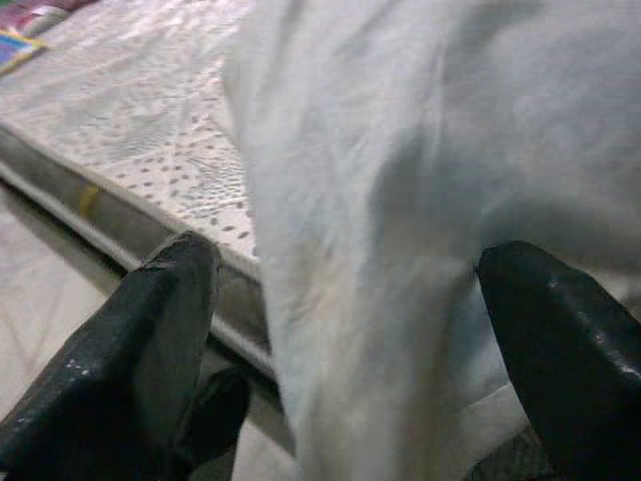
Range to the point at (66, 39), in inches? It's about 32.5 in away.
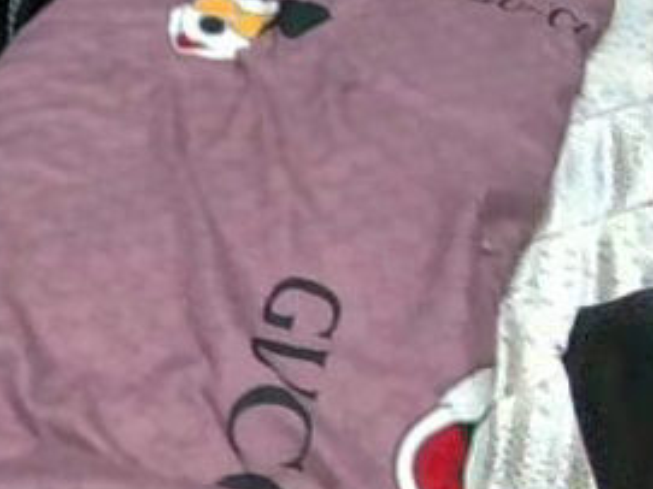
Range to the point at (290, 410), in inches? It's about 18.5 in away.
